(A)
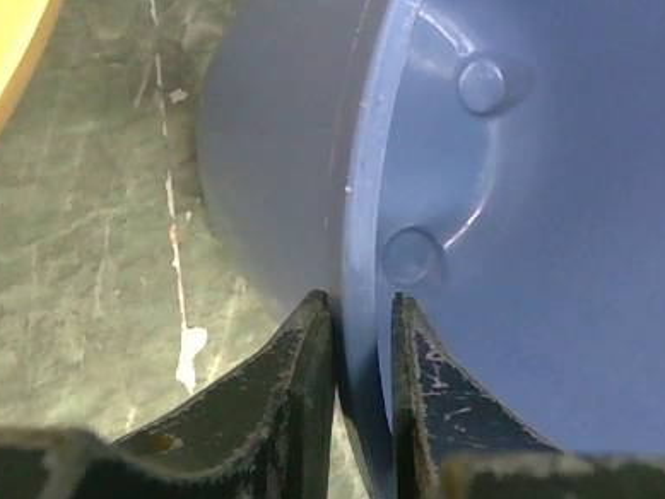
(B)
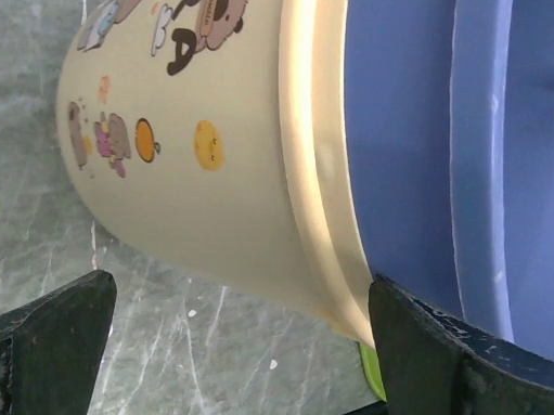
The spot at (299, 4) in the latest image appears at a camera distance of 13 centimetres.
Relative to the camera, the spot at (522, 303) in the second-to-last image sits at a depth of 29 centimetres.
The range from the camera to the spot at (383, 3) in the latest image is 12 centimetres.
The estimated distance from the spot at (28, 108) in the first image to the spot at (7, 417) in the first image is 14 centimetres.
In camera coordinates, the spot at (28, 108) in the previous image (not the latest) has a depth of 34 centimetres.
